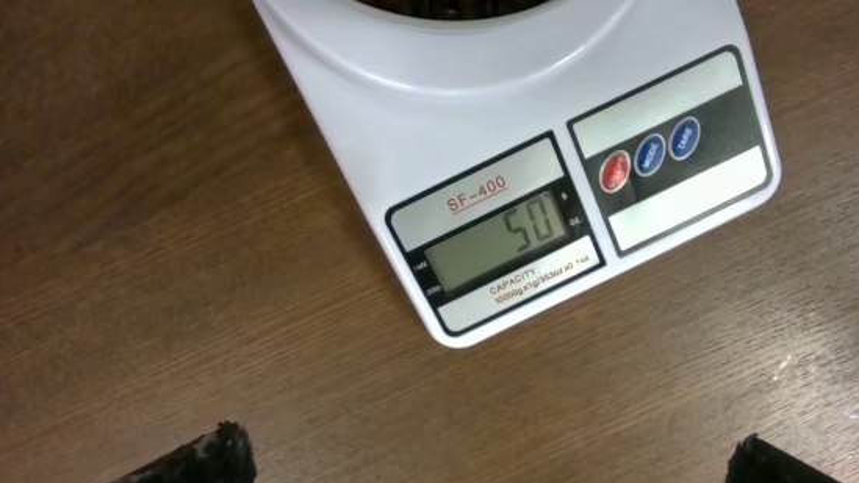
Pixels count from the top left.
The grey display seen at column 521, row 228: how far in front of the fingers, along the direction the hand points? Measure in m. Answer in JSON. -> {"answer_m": 0.108}
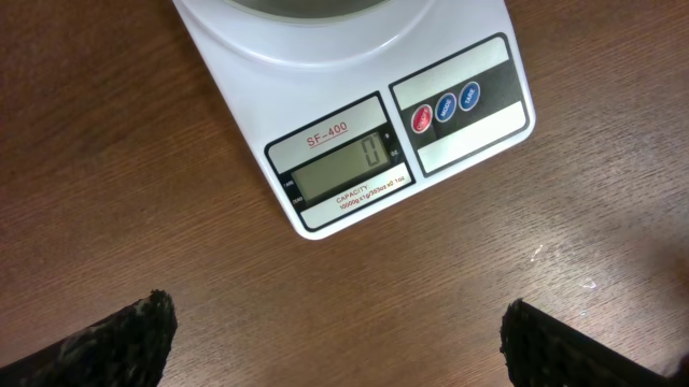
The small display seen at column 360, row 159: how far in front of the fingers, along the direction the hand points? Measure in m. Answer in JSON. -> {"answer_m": 0.109}
